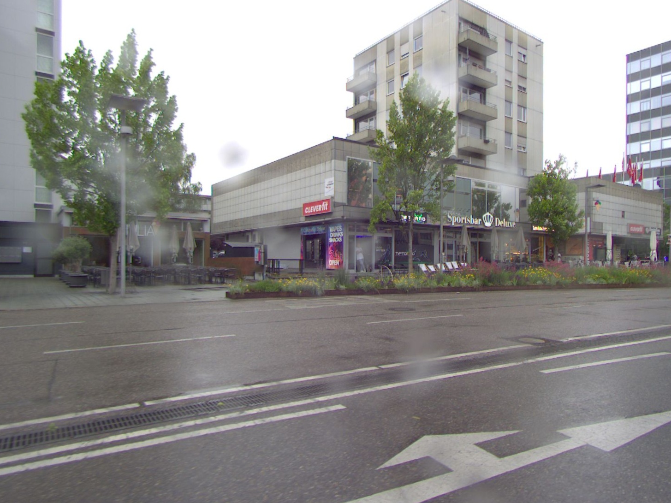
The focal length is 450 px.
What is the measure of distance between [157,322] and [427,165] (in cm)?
2050

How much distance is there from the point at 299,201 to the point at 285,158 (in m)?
3.45

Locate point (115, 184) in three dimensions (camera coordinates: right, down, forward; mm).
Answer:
(-8182, -2408, 17139)

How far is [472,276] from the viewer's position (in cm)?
1896

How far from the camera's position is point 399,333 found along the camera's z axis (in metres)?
8.17

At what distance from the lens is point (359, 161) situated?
1213 inches

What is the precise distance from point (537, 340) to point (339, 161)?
812 inches

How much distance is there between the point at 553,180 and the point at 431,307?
2594 centimetres

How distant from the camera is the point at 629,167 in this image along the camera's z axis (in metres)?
47.8

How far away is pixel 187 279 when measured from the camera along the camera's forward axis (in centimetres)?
2255

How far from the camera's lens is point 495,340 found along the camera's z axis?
7415 mm

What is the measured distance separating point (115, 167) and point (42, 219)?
13637mm

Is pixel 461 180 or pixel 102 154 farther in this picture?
pixel 461 180

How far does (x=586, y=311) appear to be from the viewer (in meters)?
11.7

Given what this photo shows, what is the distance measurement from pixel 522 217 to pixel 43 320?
121ft

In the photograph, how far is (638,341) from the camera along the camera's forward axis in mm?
7589

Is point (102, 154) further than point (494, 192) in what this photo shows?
No

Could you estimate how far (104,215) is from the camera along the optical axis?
54.8 ft

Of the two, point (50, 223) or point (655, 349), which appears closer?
point (655, 349)

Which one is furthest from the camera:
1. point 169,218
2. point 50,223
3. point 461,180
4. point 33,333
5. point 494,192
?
point 494,192

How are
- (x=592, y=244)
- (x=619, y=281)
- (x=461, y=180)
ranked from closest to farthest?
(x=619, y=281) < (x=461, y=180) < (x=592, y=244)

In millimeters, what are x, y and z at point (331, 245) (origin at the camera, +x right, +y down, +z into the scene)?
(-252, -395, 28259)

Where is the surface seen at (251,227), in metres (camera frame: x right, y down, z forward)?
(-6.73, -1.81, 36.74)
